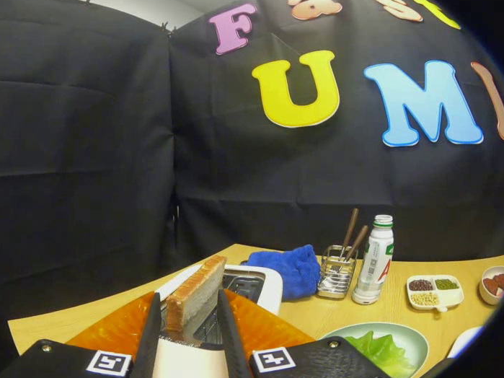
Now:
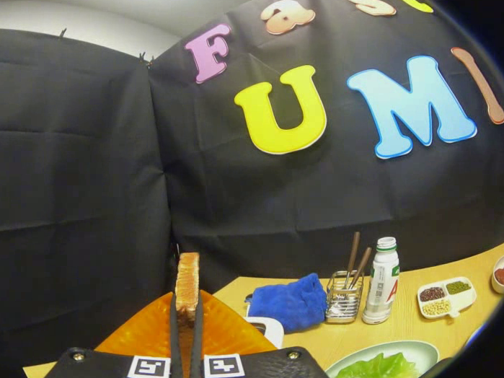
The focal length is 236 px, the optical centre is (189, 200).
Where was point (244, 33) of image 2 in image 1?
[269, 14]
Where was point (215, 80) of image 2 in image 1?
[235, 53]
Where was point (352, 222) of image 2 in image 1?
[352, 202]
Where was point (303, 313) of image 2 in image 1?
[296, 281]
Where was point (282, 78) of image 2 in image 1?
[301, 59]
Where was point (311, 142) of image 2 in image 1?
[322, 120]
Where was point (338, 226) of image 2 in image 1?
[338, 204]
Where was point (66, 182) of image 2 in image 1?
[77, 135]
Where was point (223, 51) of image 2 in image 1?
[246, 28]
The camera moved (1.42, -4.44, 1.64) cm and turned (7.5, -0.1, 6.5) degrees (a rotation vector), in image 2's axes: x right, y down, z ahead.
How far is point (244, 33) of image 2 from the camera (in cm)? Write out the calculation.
In image 1: (269, 14)
Lens distortion: too large to triangulate
Depth by eye: about 69.6 cm
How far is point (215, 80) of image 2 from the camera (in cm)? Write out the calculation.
In image 1: (235, 53)
Lens distortion: too large to triangulate
Depth by eye: about 83.4 cm
